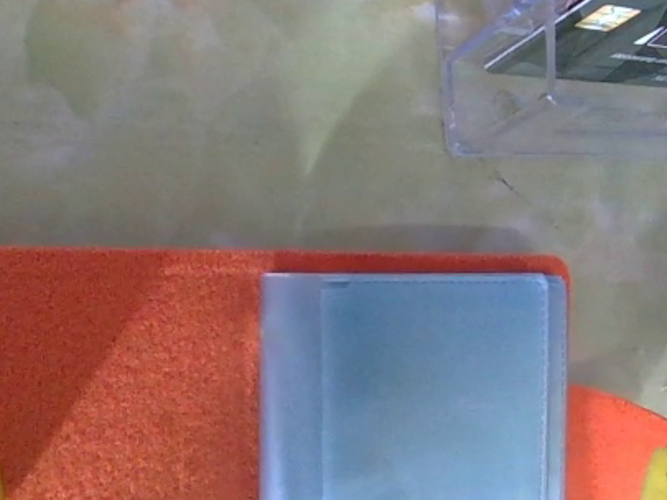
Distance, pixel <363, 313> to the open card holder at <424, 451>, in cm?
Somewhere around 3.1 centimetres.
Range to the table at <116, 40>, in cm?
Depth: 11.4 centimetres.
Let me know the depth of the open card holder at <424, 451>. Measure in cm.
I'd say 12.9 centimetres.
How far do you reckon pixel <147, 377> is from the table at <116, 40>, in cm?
Just about 6.0 centimetres.
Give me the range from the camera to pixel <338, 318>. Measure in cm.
Looks like 12.1 centimetres.
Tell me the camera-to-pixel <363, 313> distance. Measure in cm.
12.3 centimetres from the camera.
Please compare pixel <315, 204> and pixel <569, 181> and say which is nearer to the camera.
The closer one is pixel <315, 204>.
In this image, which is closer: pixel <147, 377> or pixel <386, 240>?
Pixel <147, 377> is nearer the lens.
